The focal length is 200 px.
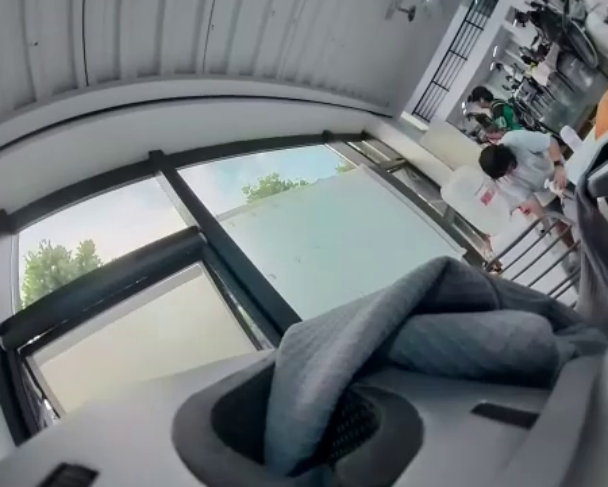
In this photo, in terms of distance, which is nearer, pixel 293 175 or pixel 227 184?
pixel 227 184

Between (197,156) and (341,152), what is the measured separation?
136.8cm

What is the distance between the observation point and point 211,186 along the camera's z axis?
104.4 cm

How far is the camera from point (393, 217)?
1504 millimetres

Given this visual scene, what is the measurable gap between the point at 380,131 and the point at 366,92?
0.665 metres

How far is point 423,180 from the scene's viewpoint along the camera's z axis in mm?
2308

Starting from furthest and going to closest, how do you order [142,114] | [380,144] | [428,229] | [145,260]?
[380,144]
[428,229]
[142,114]
[145,260]

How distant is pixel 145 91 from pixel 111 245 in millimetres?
804

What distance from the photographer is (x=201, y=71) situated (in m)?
1.014

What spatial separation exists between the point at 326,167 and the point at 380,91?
223.0 centimetres

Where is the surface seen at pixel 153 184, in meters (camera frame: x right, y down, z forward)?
(-0.799, -0.323, 0.910)

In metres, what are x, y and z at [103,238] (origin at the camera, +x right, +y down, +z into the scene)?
(-0.850, -0.027, 0.642)

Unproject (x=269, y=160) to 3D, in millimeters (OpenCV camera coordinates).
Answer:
(-247, -612, 1424)

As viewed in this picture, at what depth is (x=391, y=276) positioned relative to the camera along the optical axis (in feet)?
3.529

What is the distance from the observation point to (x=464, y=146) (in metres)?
1.882

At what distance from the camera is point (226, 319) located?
2.267ft

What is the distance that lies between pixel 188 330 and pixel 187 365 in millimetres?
122

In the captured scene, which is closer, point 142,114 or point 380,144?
point 142,114

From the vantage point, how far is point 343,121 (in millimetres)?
2094

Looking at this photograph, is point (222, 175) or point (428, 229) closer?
point (222, 175)

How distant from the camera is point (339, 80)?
1977mm

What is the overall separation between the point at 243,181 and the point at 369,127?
7.219 ft

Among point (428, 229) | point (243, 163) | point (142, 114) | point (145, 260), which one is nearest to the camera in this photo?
point (145, 260)
